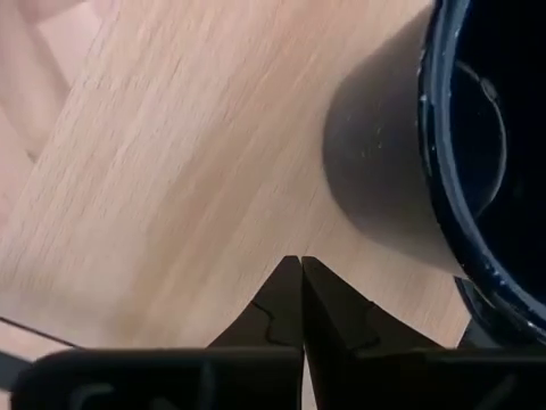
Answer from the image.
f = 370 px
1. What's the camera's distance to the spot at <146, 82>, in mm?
139
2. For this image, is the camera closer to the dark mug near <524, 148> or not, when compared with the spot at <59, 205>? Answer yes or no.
no
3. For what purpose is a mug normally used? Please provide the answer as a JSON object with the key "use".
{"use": "holding beverages for drinking"}
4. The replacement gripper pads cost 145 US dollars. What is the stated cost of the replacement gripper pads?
145 US dollars
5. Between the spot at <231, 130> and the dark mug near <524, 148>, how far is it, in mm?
124
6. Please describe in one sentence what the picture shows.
The picture shows a close view of a light wooden surface with a dark blue, glossy, round vessel at the right and the black jaws of a gripper at the bottom edge.
